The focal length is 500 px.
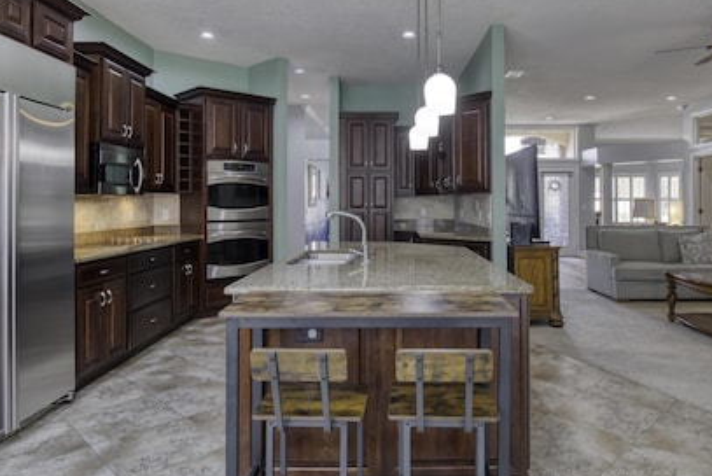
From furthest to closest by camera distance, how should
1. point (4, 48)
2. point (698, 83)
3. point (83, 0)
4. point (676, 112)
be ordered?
point (676, 112), point (698, 83), point (83, 0), point (4, 48)

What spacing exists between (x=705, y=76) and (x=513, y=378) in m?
6.21

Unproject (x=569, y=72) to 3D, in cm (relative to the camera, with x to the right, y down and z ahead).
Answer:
(275, -213, 610)

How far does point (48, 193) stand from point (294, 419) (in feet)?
7.09

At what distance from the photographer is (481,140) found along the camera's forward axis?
477 cm

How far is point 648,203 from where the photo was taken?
32.9ft

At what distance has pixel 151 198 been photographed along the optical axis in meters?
5.51

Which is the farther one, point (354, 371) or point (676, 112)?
point (676, 112)

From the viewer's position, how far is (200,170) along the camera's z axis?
5352mm

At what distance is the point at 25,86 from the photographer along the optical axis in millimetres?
2765

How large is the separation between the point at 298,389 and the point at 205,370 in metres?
2.27

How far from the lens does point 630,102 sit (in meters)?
7.89

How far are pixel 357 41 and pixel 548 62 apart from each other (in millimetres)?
2351

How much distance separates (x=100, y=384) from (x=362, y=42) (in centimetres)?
381

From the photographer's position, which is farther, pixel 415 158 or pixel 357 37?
pixel 415 158

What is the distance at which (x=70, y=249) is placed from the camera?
320 cm

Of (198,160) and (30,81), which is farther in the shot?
(198,160)

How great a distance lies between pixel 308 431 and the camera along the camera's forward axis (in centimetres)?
219

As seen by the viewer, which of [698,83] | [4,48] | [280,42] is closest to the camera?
[4,48]

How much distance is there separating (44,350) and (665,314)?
5.82 m

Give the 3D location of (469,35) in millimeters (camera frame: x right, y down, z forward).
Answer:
(1150, -2033, 4806)

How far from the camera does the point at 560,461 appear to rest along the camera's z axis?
8.13ft

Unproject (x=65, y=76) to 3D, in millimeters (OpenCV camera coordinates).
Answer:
(-1731, -981, 3072)
